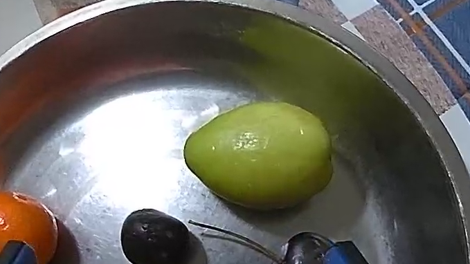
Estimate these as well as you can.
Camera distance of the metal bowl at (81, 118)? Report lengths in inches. ~7.6 in.
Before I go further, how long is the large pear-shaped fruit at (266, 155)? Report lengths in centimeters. ~5.3 cm.
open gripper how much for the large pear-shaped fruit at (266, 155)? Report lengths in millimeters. ~38 mm.
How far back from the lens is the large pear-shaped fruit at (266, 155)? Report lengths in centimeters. ~14.1 cm.
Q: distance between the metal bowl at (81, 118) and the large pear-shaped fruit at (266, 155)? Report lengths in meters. ~0.092 m.
